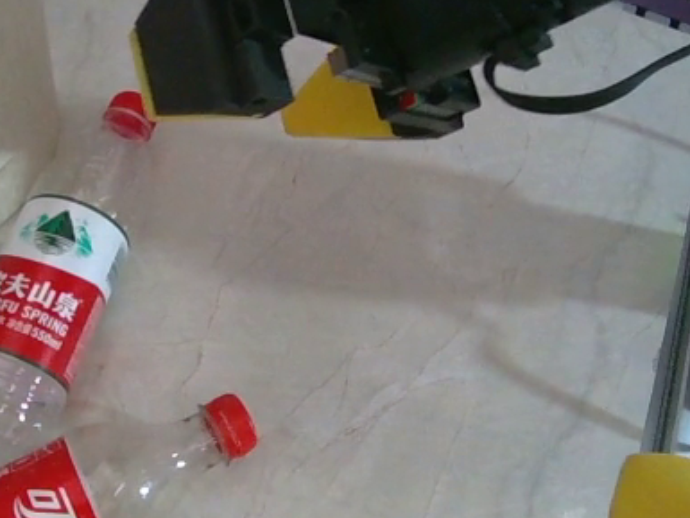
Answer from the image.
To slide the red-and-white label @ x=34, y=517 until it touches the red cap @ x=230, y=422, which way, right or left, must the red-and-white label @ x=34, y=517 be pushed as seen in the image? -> right
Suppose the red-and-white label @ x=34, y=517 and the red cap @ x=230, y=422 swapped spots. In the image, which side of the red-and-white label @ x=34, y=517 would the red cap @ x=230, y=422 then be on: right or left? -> left
